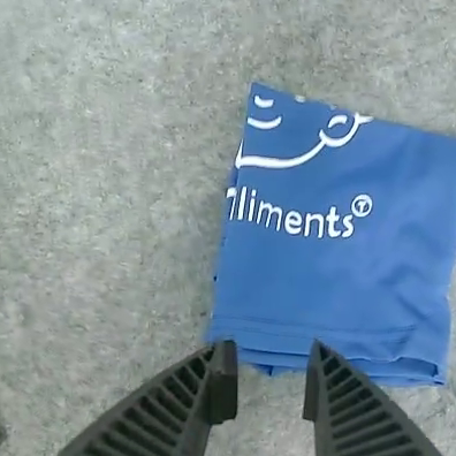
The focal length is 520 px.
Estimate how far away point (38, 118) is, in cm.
32.4
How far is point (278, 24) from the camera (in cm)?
35.3
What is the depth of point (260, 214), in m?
0.31
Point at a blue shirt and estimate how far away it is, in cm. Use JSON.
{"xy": [346, 202], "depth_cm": 32.5}
